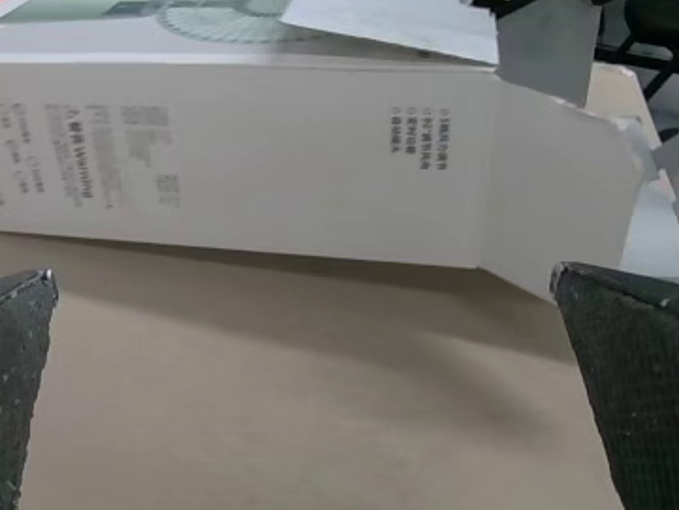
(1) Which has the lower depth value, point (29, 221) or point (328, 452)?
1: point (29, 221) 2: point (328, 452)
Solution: 2
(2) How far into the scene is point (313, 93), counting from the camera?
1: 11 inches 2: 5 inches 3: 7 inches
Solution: 1
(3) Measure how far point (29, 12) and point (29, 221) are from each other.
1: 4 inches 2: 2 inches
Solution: 1
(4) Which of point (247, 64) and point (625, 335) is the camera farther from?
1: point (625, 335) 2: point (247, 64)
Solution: 2
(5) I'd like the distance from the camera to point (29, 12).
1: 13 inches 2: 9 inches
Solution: 1
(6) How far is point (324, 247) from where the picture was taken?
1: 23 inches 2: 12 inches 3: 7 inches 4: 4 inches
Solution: 2
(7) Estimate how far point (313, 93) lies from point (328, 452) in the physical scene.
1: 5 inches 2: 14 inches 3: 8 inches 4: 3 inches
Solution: 1
